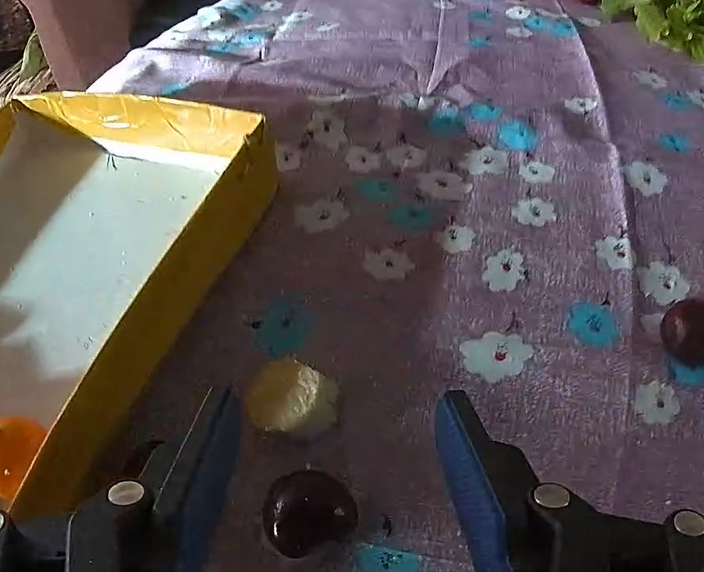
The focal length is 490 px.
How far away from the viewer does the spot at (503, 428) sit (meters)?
about 0.161 meters
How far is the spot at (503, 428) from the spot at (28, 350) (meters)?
about 0.212 meters
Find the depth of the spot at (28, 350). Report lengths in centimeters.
about 19.6 centimeters
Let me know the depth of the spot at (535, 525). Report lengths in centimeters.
about 7.2 centimeters
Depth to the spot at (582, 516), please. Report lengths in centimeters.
about 7.1 centimeters
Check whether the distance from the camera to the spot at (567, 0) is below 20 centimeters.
no
